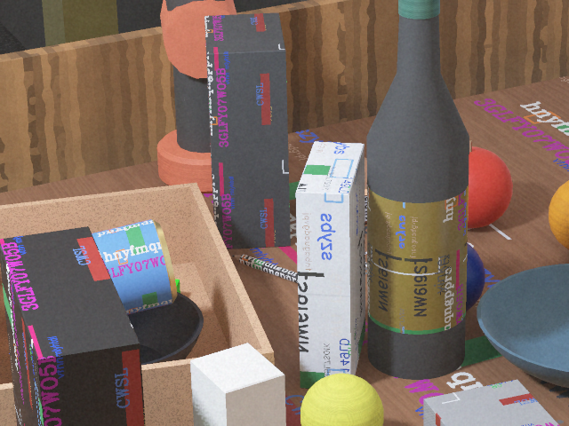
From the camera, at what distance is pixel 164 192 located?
5.047 feet

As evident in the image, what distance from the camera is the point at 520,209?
1.658 meters

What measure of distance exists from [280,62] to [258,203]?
0.132m

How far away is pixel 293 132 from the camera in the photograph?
1833mm

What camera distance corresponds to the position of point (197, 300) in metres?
1.509

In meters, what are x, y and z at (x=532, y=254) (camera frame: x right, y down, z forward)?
(0.216, 0.036, 1.577)

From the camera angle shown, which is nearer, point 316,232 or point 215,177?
point 316,232

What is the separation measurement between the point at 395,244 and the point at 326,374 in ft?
0.377

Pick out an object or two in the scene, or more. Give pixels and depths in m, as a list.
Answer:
- bottle [417,211]: 1.329 m

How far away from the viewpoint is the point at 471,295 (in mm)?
1449

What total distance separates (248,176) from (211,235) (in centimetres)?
12.5

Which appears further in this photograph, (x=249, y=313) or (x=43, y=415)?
(x=249, y=313)

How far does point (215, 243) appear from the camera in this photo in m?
1.443

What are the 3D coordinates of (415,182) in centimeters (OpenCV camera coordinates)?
(9.5, -2.2, 131.9)

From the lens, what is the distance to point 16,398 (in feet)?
3.854

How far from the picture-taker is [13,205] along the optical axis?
1.516 meters

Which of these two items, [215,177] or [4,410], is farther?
[215,177]

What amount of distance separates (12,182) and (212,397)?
789 mm
